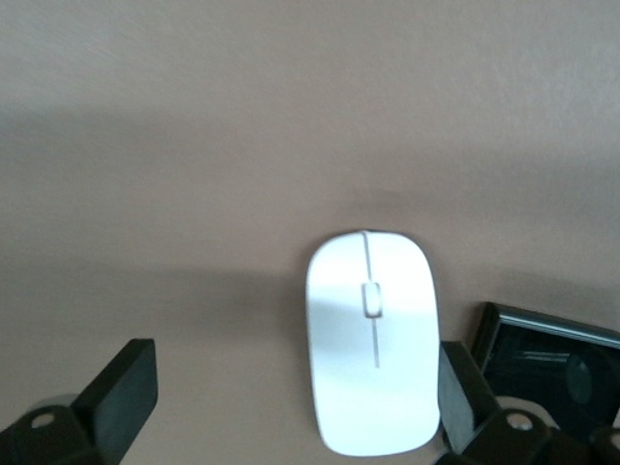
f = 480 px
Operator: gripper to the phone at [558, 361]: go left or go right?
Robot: Right
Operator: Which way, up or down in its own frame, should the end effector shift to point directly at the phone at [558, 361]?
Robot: Down
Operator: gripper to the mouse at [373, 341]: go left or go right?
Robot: Right
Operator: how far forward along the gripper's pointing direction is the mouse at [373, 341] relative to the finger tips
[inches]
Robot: Roughly 1.8 in
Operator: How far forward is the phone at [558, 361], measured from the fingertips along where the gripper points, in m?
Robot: Roughly 0.063 m
